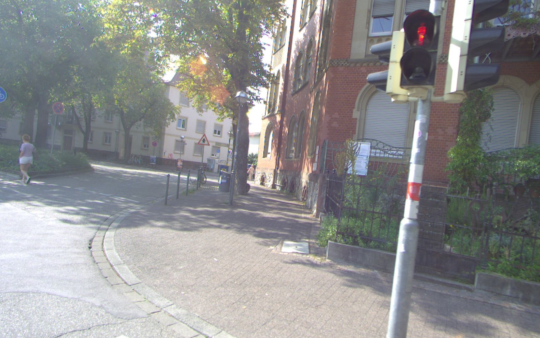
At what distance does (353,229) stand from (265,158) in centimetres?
1934

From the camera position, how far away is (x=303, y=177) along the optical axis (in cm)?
1477

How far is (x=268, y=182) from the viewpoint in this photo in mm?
23177

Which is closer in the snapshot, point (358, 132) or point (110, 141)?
point (358, 132)

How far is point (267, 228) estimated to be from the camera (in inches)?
294

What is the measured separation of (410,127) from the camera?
1027 cm

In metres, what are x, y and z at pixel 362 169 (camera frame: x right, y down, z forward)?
(2.67, 0.01, 9.12)

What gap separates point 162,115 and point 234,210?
2874 cm

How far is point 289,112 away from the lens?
21.1 meters

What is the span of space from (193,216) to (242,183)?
6.28 m

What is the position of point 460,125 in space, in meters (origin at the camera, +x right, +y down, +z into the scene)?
(4.84, -1.06, 7.99)

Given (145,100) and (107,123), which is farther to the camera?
(107,123)

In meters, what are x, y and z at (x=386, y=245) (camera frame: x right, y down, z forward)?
(1.89, 1.20, 5.11)

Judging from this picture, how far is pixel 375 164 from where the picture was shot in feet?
35.1

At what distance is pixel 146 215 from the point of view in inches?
324

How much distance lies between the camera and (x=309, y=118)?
15.6 m

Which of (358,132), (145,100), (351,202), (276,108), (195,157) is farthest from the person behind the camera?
(195,157)

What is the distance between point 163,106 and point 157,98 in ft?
3.36

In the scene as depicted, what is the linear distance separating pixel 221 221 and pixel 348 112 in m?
5.95

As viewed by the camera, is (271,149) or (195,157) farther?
(195,157)

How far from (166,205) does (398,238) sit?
7194mm

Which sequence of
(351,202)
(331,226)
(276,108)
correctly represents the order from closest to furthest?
(331,226) → (351,202) → (276,108)

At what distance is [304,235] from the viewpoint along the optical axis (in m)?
7.11
